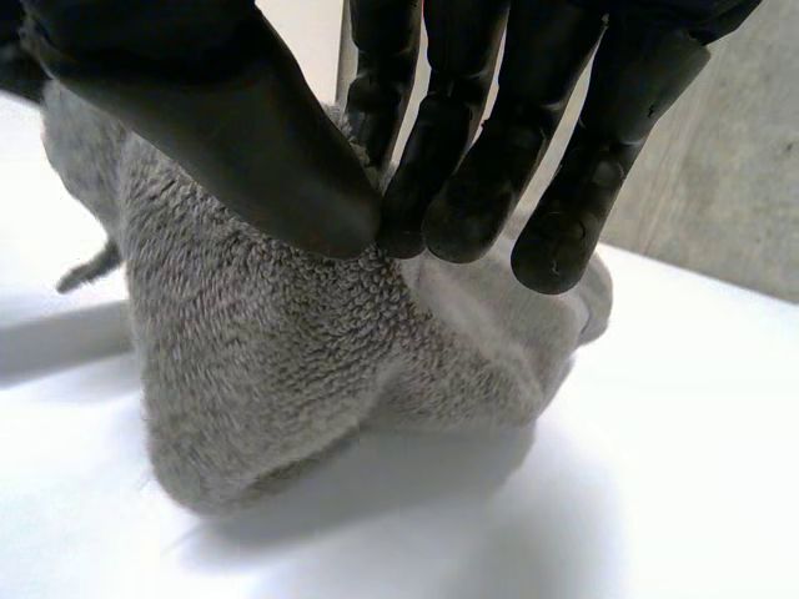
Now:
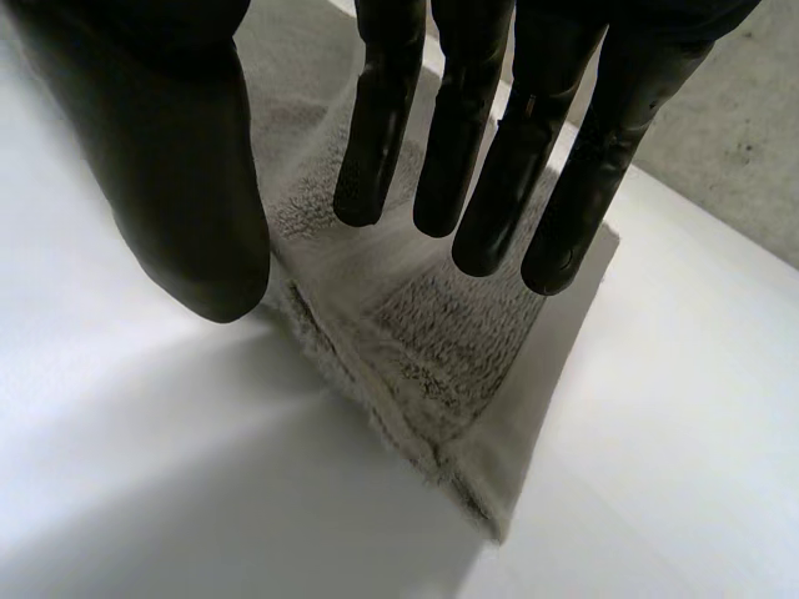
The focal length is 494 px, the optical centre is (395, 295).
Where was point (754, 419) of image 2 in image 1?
out of view
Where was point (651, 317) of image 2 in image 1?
out of view
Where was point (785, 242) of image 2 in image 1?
out of view
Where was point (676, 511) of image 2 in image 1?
out of view
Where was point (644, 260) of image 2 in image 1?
out of view
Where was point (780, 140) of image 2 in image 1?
out of view
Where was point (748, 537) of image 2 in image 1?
out of view
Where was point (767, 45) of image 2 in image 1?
out of view
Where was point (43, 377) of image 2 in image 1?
out of view
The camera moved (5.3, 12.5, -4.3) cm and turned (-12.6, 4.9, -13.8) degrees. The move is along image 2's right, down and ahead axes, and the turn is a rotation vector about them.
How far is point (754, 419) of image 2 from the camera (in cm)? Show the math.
In image 1: out of view, so can't triangulate
Depth by eye: about 33.5 cm
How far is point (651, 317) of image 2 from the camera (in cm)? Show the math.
In image 1: out of view, so can't triangulate
Depth by eye: about 38.6 cm
